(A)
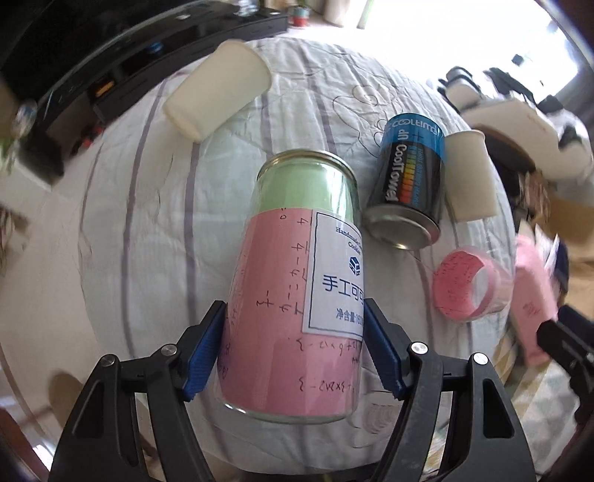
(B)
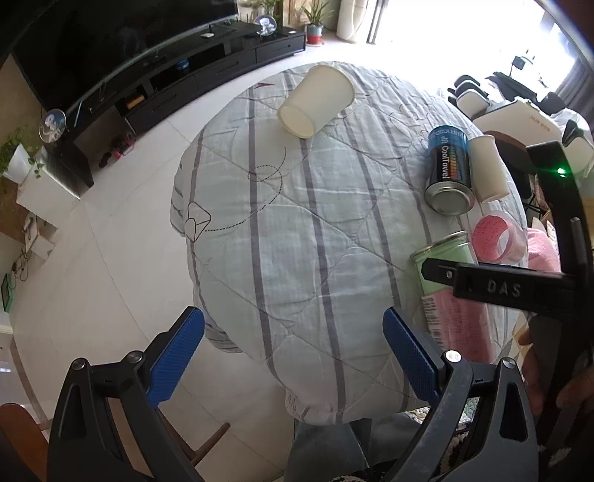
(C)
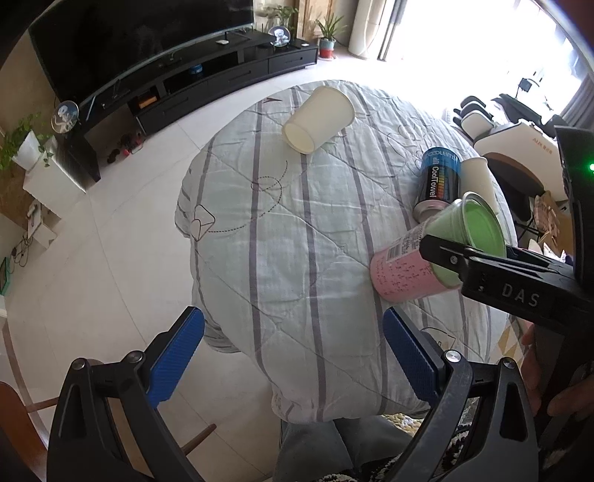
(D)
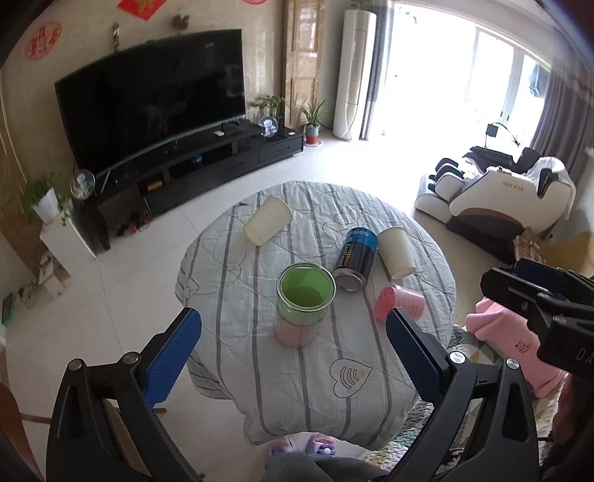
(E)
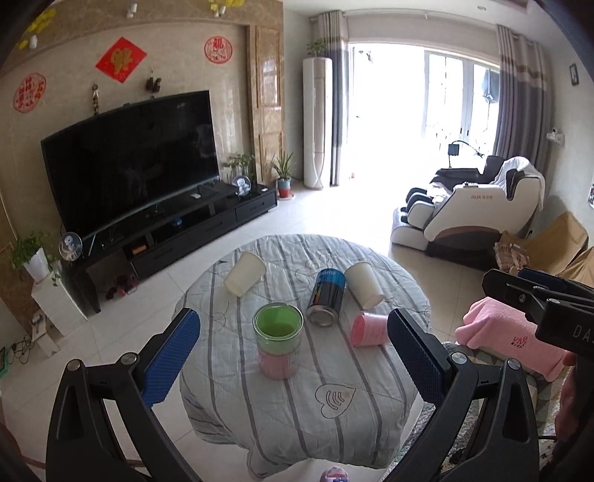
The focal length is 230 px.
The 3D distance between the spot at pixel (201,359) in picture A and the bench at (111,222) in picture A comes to 0.172 metres.
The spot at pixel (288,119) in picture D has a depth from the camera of 2.247 metres.
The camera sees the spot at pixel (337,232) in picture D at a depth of 0.506 metres.
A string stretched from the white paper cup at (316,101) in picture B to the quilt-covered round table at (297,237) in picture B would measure 0.161 metres.
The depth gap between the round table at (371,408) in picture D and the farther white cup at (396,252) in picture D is 0.141 metres.
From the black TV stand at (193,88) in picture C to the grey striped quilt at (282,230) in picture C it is 1.493 metres.
